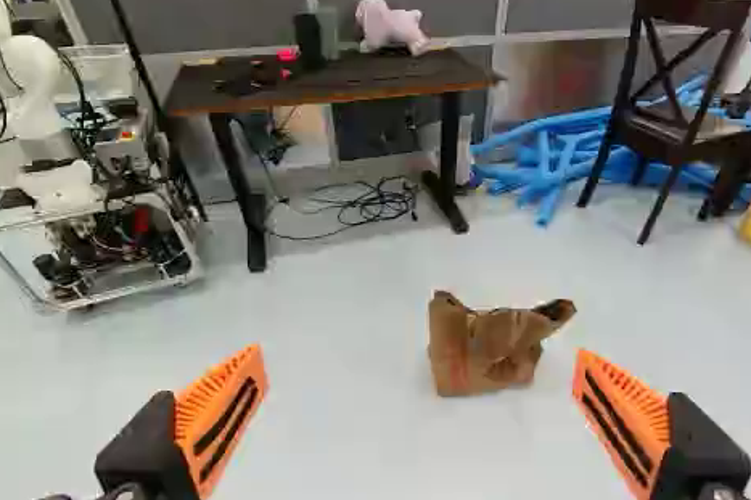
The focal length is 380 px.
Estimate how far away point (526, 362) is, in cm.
109.4
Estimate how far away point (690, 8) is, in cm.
113.9
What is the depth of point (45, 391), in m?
1.099
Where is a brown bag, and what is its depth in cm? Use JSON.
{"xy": [481, 352], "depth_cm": 104.0}
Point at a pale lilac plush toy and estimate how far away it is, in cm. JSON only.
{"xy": [385, 26], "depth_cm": 150.9}
